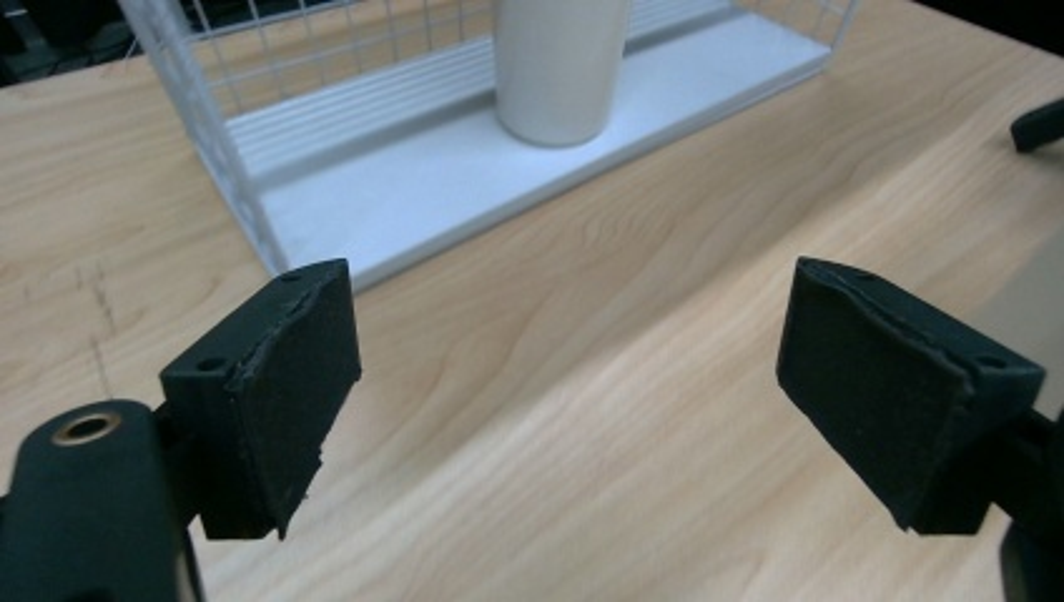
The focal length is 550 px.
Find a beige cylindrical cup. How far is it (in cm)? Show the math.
Position in the image: (558, 63)
Edge pixels: (495, 73), (616, 73)
Apparent span = 616 - 495 = 121 px
Physical span: about 6.1 cm
Depth = focal length * physical span / apparent span = 550 * 6.1 / 121 = 27.7 cm
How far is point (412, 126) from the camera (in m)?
0.309
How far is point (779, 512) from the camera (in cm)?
19.7
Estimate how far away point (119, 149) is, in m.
0.313
